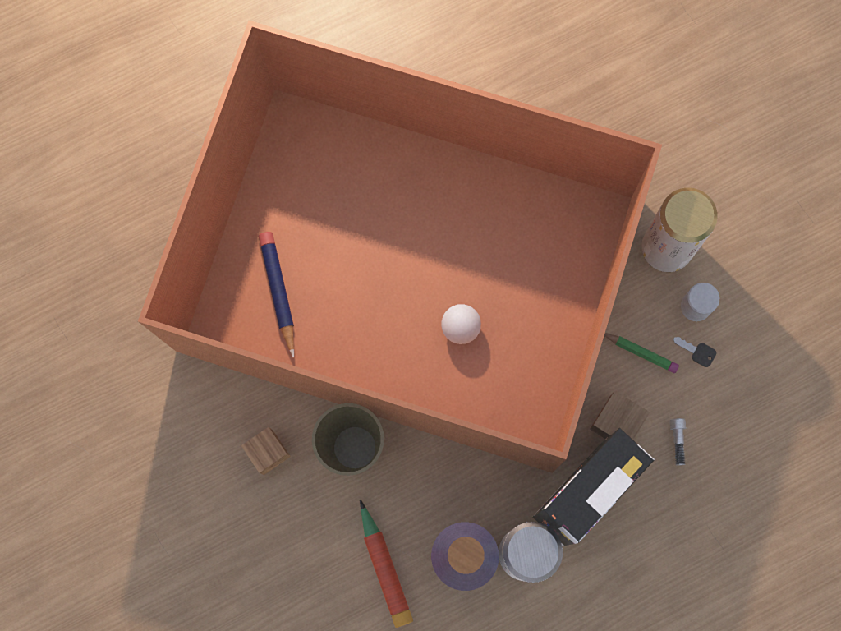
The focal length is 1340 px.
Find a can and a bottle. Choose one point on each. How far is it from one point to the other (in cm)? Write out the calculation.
Can: pixel (530, 552), depth ~ 119.3 cm
Bottle: pixel (465, 556), depth ~ 109.8 cm
Difference in the image plane ~ 6.3 cm
Depth difference = 119.3 - 109.8 = 9.5 cm
Total distance = sqrt(difference in the image plane**2 + depth difference**2) = sqrt(6.3**2 + 9.5**2) = 11.4 cm
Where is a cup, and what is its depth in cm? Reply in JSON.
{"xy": [347, 439], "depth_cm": 134.6}
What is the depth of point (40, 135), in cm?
141.7
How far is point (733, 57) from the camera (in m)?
1.414
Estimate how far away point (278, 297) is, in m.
1.360
